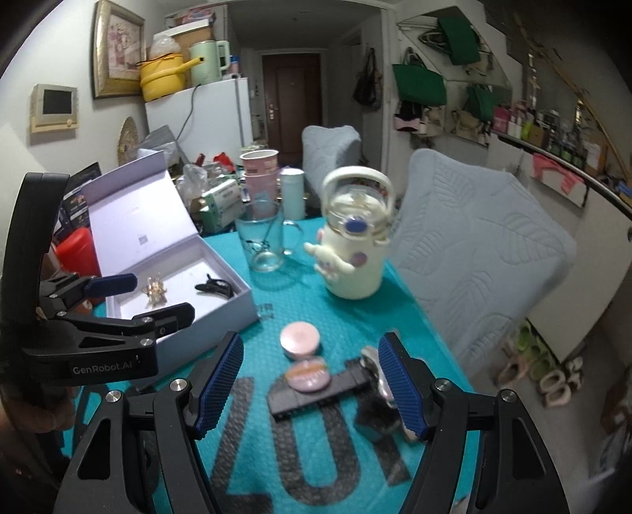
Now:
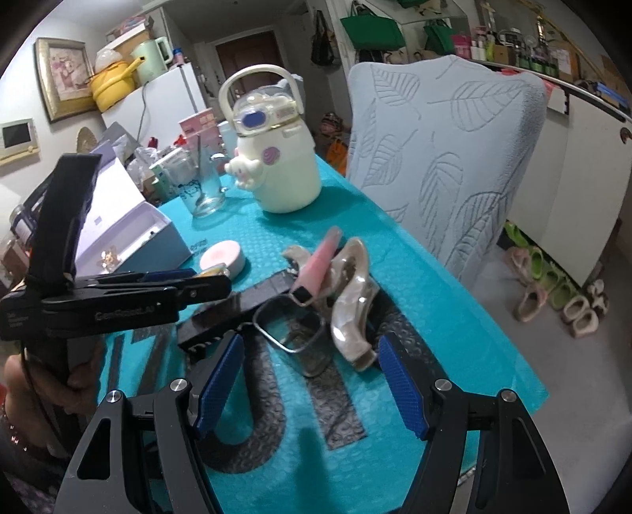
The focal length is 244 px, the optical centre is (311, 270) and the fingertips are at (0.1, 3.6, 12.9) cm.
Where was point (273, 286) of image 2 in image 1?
[353, 377]
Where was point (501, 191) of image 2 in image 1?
[514, 318]
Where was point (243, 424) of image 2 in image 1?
[329, 473]
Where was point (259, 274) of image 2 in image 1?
[335, 360]
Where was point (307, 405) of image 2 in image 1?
[374, 460]
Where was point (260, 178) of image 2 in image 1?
[344, 276]
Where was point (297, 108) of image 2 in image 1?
[387, 219]
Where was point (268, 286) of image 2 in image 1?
[349, 376]
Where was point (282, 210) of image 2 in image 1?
[347, 297]
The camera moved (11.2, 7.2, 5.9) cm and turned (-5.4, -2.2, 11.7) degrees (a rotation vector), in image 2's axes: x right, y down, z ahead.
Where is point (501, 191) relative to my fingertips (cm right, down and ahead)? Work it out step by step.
Match in image 1: (514, 318)
Lens distortion: too large to triangulate
Estimated depth: about 20.0 cm
Right of the camera: about 21.4 cm
Down from the camera: about -8.8 cm
From the fingertips = (right, down, depth) - fingertips = (21.4, -8.8, 20.0) - (0.1, 3.6, 12.9) = (21.3, -12.4, 7.1) cm
Would closing now pinch that exact spot? no
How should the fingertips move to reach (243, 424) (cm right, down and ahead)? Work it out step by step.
Match in image 1: (329, 473)
Lens distortion: too large to triangulate
Estimated depth: about 14.0 cm
Right of the camera: about -4.7 cm
Down from the camera: about 10.7 cm
From the fingertips = (right, down, depth) - fingertips = (-4.7, 10.7, 14.0) - (0.1, 3.6, 12.9) = (-4.8, 7.1, 1.1) cm
Would closing now pinch that exact spot? no
